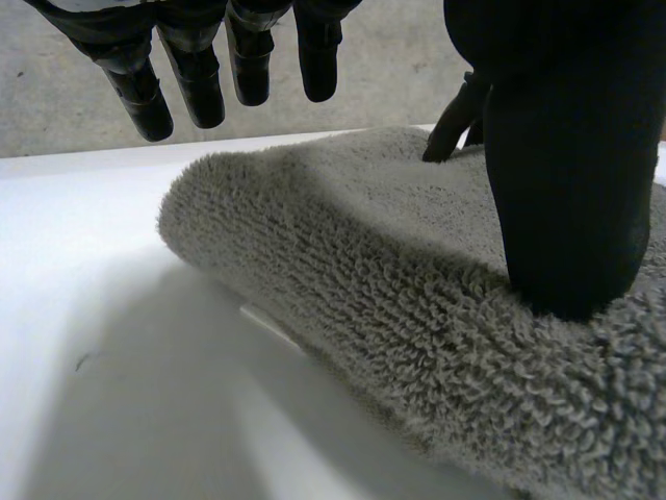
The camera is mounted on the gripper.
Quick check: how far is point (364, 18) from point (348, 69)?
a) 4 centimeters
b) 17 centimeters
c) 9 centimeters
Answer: c)
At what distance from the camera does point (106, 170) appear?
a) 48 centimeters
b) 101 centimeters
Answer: a)
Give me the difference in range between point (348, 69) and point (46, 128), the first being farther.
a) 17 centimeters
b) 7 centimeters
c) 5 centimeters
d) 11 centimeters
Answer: a)
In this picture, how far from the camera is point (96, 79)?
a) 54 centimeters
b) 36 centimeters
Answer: a)
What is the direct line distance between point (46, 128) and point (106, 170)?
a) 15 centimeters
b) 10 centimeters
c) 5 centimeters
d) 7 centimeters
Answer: a)
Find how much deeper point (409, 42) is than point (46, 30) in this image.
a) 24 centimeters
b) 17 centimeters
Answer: a)
